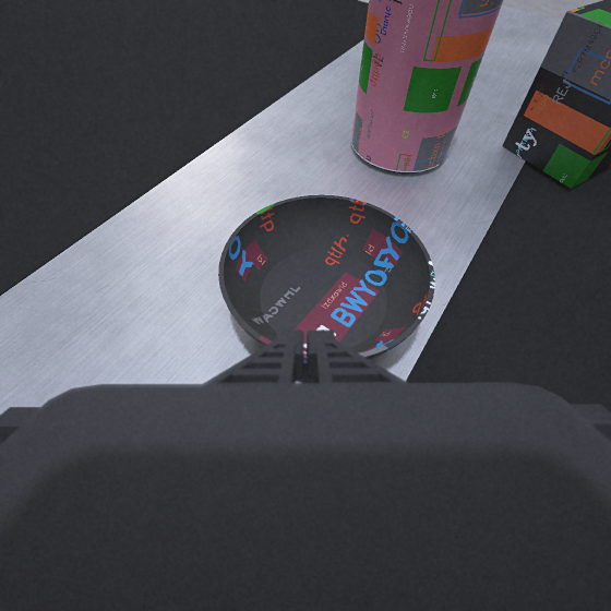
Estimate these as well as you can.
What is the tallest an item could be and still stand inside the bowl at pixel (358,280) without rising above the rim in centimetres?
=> 2.5
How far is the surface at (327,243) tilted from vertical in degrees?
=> 50
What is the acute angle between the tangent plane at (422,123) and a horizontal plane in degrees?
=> 90
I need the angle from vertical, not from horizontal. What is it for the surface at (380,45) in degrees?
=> 0
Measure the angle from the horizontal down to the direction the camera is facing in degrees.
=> 55
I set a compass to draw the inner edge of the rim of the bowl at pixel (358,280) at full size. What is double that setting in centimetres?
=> 9.9
